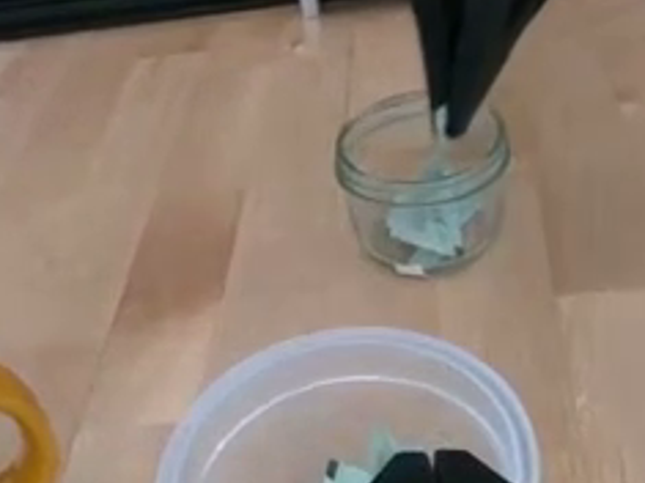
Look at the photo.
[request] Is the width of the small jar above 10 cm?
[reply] no
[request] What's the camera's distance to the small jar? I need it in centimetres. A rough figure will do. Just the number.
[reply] 36
